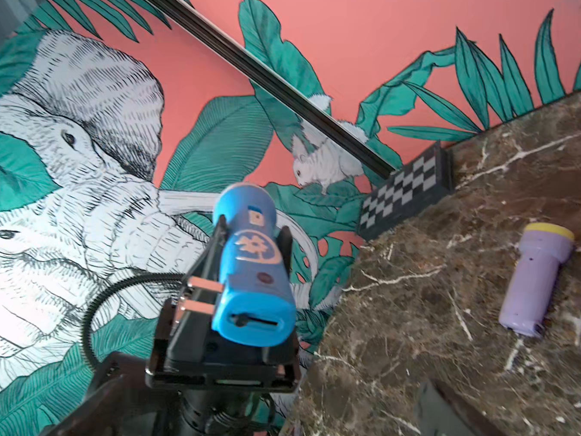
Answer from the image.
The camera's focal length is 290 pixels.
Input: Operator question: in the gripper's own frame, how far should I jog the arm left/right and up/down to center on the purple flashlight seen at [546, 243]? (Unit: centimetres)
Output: It's 31.3 cm to the right and 7.6 cm down in the gripper's frame.
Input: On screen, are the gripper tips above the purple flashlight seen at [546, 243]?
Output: No.
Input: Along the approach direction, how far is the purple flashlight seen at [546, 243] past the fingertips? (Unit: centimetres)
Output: 22.8 cm.
